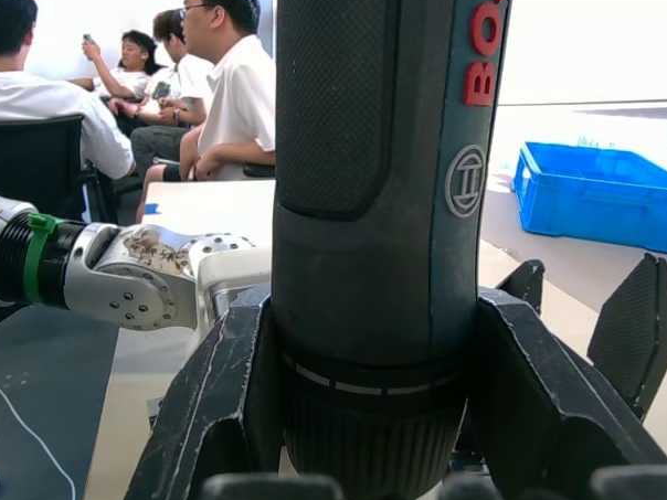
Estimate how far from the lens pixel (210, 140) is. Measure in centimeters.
126.2

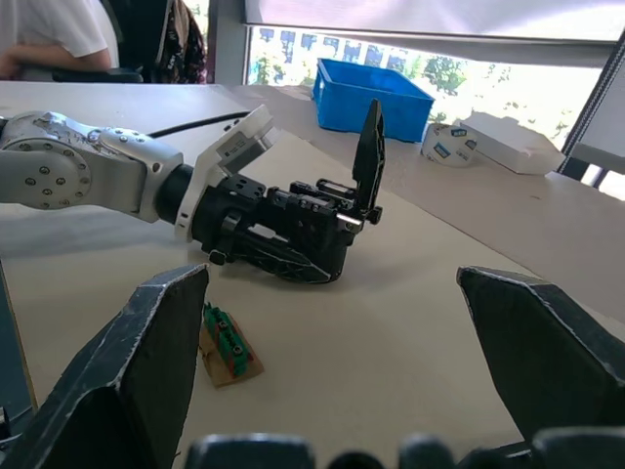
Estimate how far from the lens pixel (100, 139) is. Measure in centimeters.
26.7

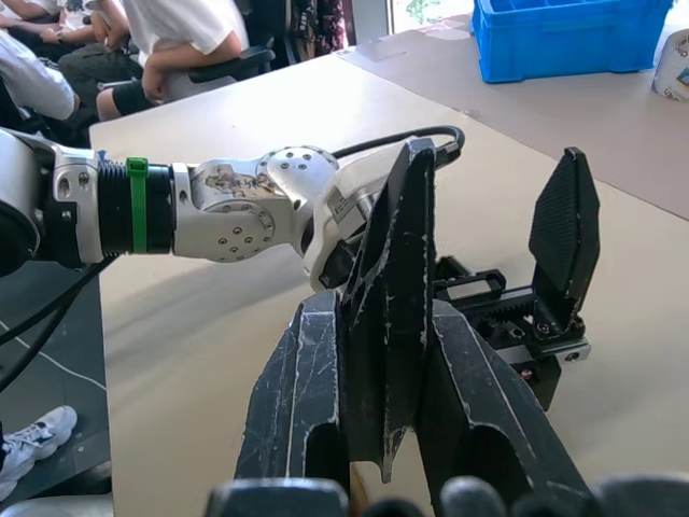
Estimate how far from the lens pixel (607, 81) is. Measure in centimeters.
46.6

